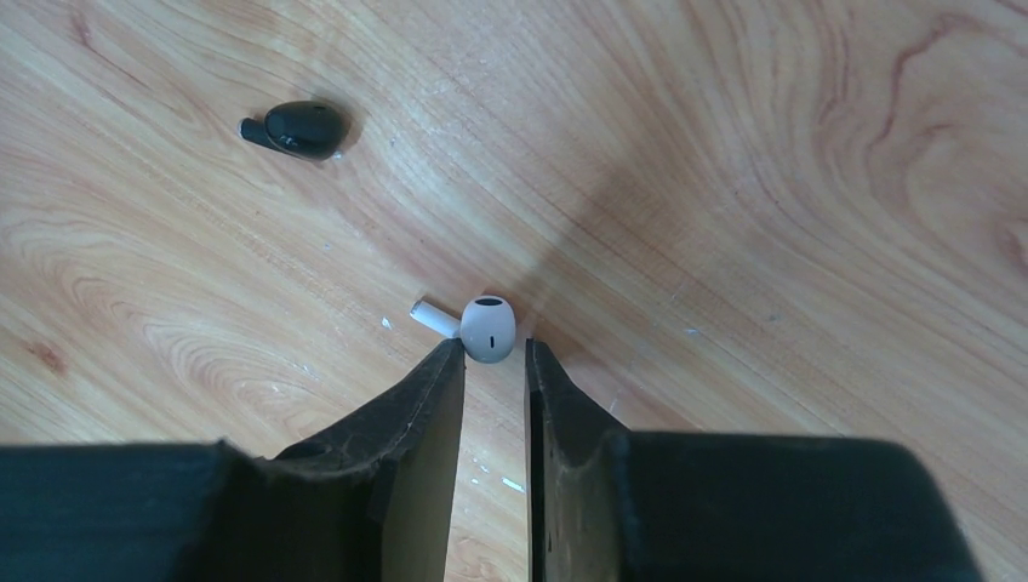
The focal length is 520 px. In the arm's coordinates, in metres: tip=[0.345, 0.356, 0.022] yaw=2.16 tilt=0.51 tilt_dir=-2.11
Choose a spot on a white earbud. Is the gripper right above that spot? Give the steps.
White earbud: pixel (489, 329)
Spot straight below the gripper: (487, 350)
Error right in the image ≈ 0.001 m
Error up in the image ≈ 0.009 m
Image right, in the arm's axes = (cos(yaw), sin(yaw)) = (cos(2.16), sin(2.16)) = (-0.556, 0.831)
Image up, in the arm's axes = (-sin(yaw), cos(yaw)) = (-0.831, -0.556)
Move = error right · image right + error up · image up = 0.001 · (-0.556, 0.831) + 0.009 · (-0.831, -0.556) = (-0.008, -0.004) m
New position = tip + move = (0.345, 0.356) + (-0.008, -0.004) = (0.337, 0.352) m
Distance to move = √((-0.008)² + (-0.004)²) = 0.009 m
Lined up (within 0.02 m)? 0.009 < 0.02, so yes
